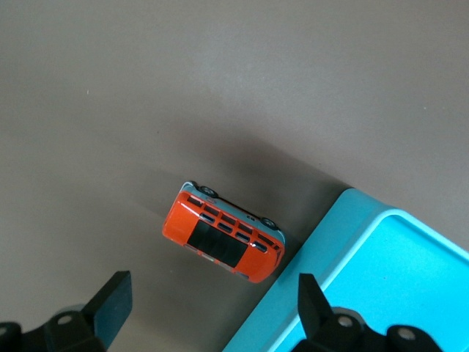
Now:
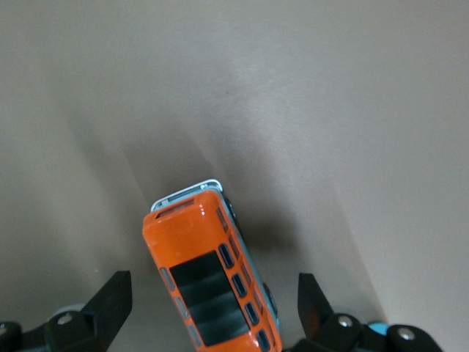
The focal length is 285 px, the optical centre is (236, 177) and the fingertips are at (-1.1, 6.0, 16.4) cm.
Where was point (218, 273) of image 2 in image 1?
[208, 228]
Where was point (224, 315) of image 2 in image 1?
[228, 246]
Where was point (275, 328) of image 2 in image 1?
[270, 235]
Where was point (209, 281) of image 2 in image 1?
[207, 235]
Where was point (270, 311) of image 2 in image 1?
[261, 228]
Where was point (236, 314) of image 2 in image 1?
[232, 241]
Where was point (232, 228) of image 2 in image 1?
[207, 201]
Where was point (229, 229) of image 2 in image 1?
[203, 204]
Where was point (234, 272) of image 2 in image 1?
[217, 223]
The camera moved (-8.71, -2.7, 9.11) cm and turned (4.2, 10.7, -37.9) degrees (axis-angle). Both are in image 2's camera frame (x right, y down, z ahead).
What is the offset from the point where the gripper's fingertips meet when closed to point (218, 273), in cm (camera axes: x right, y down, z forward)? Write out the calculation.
In image 1: (208, 228)
Lens distortion: small
Without the rotation = (208, 228) rotated by (-4.2, -10.7, 37.9) degrees = (121, 204)
Parallax in x = 121 - 218 = -97 px
Pixels from centre = 121 - 236 = -115 px
Depth = (focal length * move right - pixels from centre * move ahead) / parallax = (285 * (-8.71) - (-115) * 9.11) / (-97) = (-2482.35 - (-1047.65)) / (-97) = -1434.7 / (-97) = 14.8 cm
Right of the camera = (x - centre x) * depth / focal length = (218 - 236) * 14.8 / 285 = -0.9 cm
Down from the camera = (y - centre y) * depth / focal length = (273 - 177) * 14.8 / 285 = 5.0 cm
From the fingertips = (right, down, depth) - fingertips = (-0.9, 5.0, 14.8) - (-1.1, 6.0, 16.4) = (0.2, -1.0, -1.6) cm
Between the fingers? maybe
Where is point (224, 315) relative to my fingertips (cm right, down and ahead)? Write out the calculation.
In image 1: (228, 246)
Lens distortion: small
Without the rotation = (228, 246) rotated by (-4.2, -10.7, 37.9) degrees = (127, 232)
Parallax in x = 127 - 224 = -97 px
Pixels from centre = 127 - 236 = -109 px
Depth = (focal length * move right - pixels from centre * move ahead) / parallax = (285 * (-8.71) - (-109) * 9.11) / (-97) = (-2482.35 - (-992.99)) / (-97) = -1489.36 / (-97) = 15.4 cm
Right of the camera ≈ -0.6 cm
Down from the camera ≈ 7.6 cm
From the fingertips = (right, down, depth) - fingertips = (-0.6, 7.6, 15.4) - (-1.1, 6.0, 16.4) = (0.5, 1.6, -1.0) cm
Between the fingers? maybe
